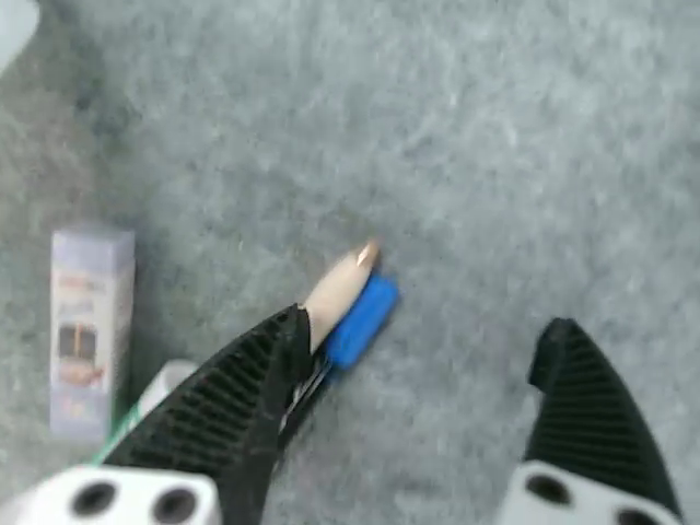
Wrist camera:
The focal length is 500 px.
From the camera's point of view, how much farther is the spot at <381, 440> than the wooden pencil located at <342, 282> (millimeters)?
=> 25 mm, approximately.
From the camera's point of view, how much farther is the spot at <356, 79> than the spot at <222, 421> (millimeters)?
=> 28 mm, approximately.
Which is farther from the spot the photo was taken from, the spot at <306, 212> or the spot at <555, 377>?
=> Probably the spot at <306, 212>.
Checking: how far is the spot at <100, 25> from my camera right now (millimeters)?
=> That's 118 mm.
Estimate the distance between the camera and the spot at <164, 129>. [millimeters]
=> Estimated at 126 mm.
